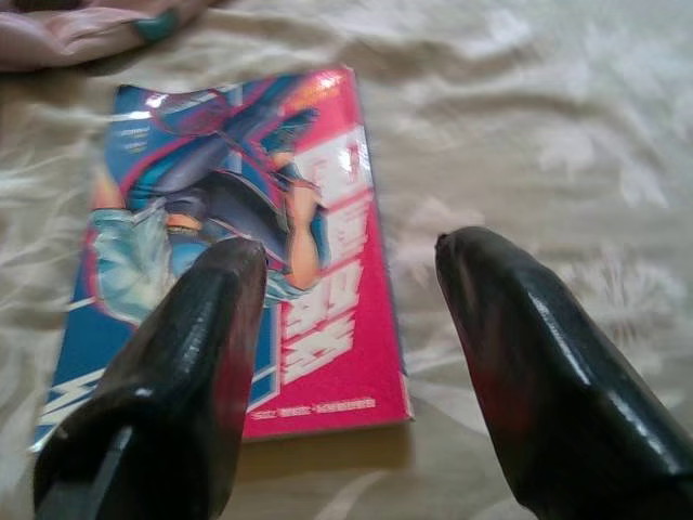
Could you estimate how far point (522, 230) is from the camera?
About 8.5 in.
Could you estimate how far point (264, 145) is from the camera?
About 9.8 in.
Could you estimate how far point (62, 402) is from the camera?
About 7.2 in.
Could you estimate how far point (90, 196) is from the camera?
About 9.8 in.
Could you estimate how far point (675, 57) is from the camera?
About 10.4 in.
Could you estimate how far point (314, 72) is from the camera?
About 11.1 in.
